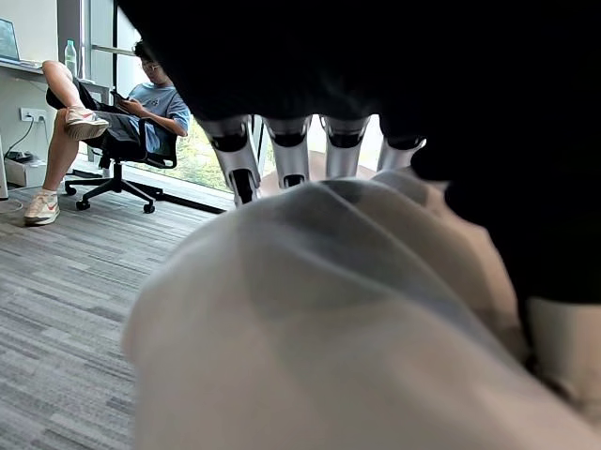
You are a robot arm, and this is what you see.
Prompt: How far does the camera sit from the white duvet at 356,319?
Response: 0.063 meters

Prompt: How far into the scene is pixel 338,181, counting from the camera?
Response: 0.094 meters

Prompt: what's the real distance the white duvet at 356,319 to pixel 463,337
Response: 0.022 meters

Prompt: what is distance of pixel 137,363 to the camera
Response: 0.085 meters

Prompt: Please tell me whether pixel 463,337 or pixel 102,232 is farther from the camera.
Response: pixel 102,232

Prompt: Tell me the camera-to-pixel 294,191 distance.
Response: 0.095 meters

